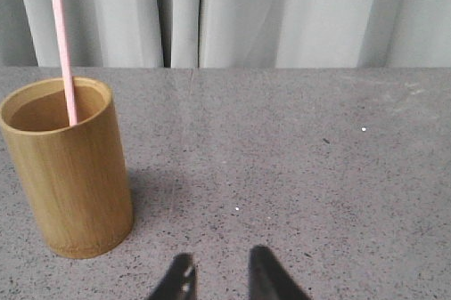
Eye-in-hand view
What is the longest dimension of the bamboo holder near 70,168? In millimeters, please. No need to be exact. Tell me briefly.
I make the bamboo holder near 70,168 about 146 mm.
